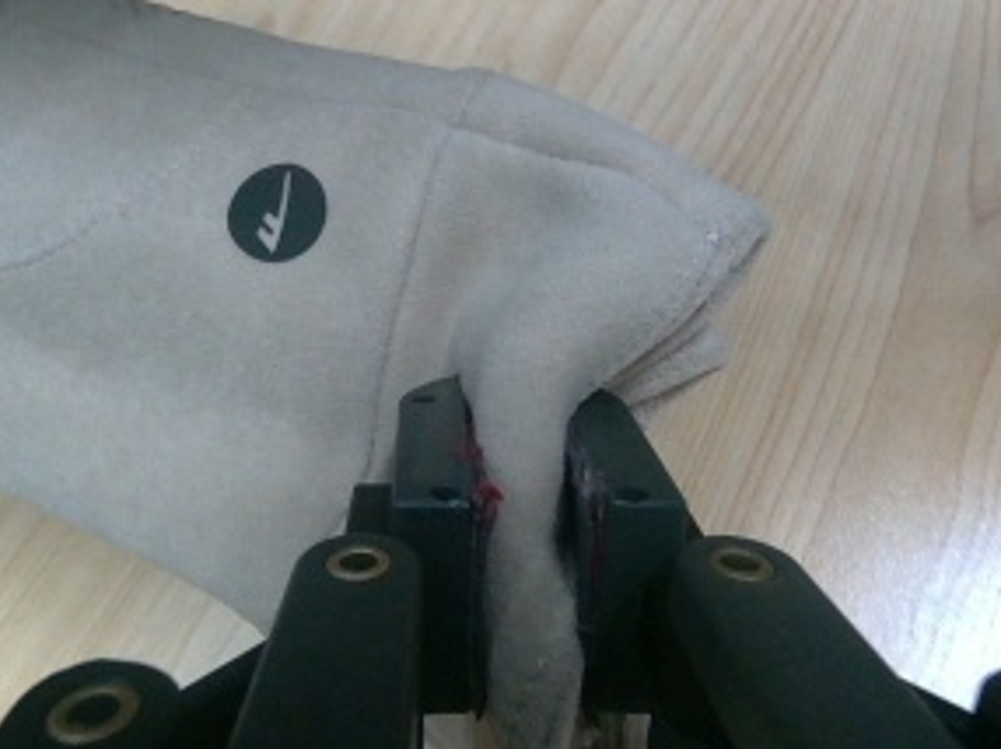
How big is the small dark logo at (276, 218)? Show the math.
Real size ~ 1.7 cm
Opposite edges: (276, 166), (276, 260)
Size in the image = 260 - 166 = 94 px
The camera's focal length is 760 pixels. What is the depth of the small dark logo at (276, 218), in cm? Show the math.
Depth = focal length * real size / size in the image = 760 * 1.7 / 94 = 13.7 cm
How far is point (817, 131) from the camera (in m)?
0.191
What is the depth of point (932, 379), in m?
0.161
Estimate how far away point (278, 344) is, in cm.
13.2
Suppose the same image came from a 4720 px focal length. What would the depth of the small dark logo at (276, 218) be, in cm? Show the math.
Depth = focal length * real size / size in the image = 4720 * 1.7 / 94 = 85.4 cm
